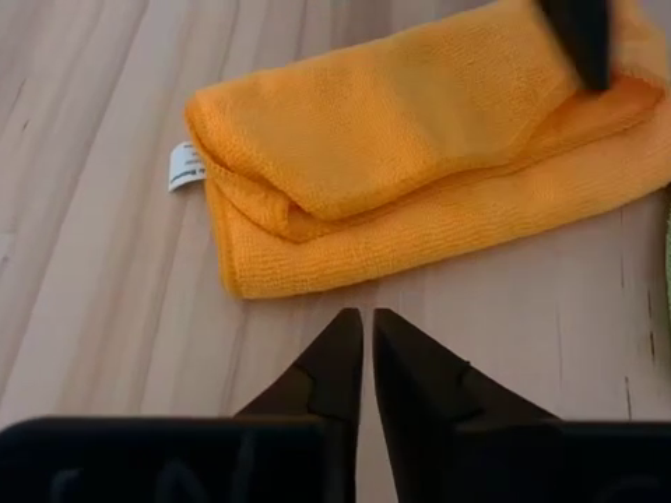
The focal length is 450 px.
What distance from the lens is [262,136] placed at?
17.8 centimetres

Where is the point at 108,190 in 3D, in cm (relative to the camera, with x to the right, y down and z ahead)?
(-10.5, -2.8, 20.9)

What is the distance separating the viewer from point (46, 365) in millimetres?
178

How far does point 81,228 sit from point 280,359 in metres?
0.110

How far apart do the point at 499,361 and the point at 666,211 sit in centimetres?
9.7

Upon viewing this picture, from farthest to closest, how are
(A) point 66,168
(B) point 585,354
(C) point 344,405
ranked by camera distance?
1. (A) point 66,168
2. (B) point 585,354
3. (C) point 344,405

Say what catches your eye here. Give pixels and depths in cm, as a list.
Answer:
- folded orange towel (443, 140): 17.3 cm

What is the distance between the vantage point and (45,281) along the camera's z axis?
0.632 feet

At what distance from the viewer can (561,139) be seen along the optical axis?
0.570 feet

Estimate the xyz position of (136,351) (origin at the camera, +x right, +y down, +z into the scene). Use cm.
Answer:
(-7.9, 4.0, 17.8)

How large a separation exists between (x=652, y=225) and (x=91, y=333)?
0.765 ft

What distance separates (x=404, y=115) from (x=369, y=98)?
16mm

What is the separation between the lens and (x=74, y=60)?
0.797ft

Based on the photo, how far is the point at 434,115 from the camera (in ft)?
0.579

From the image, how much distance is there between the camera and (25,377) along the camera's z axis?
17.7 centimetres

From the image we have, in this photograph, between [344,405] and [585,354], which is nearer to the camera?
[344,405]

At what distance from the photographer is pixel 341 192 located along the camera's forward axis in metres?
0.169

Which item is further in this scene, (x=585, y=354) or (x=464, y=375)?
(x=585, y=354)
